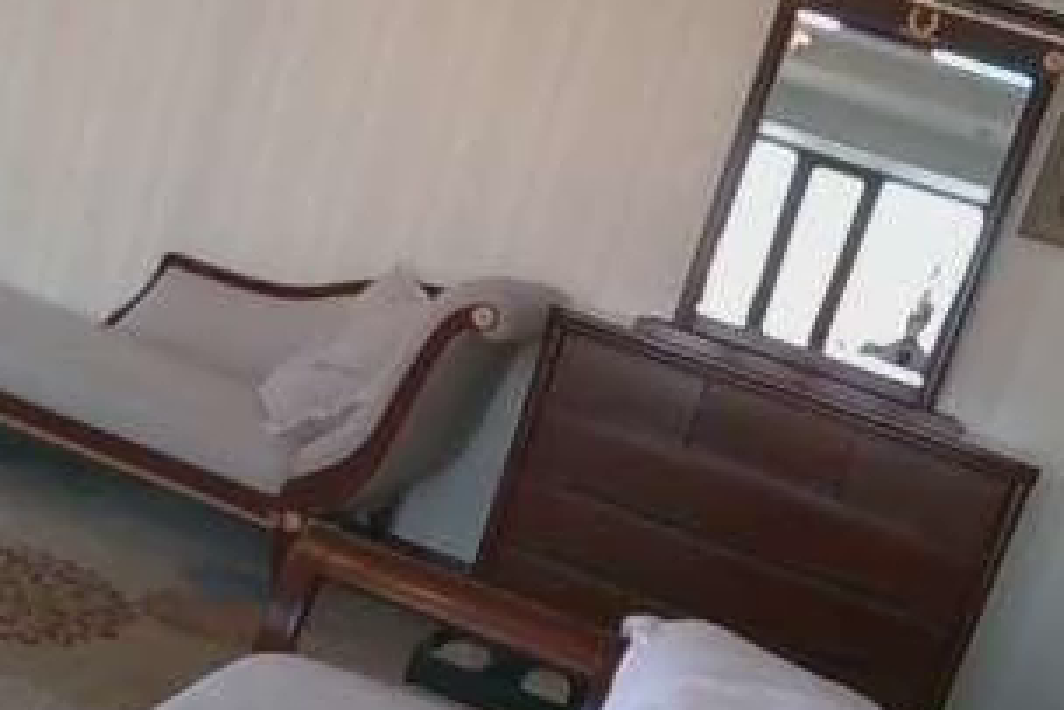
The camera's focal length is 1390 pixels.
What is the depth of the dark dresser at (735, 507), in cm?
318.0
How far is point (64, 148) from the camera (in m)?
3.904
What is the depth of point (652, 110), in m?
3.571
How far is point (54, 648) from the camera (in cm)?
260.7
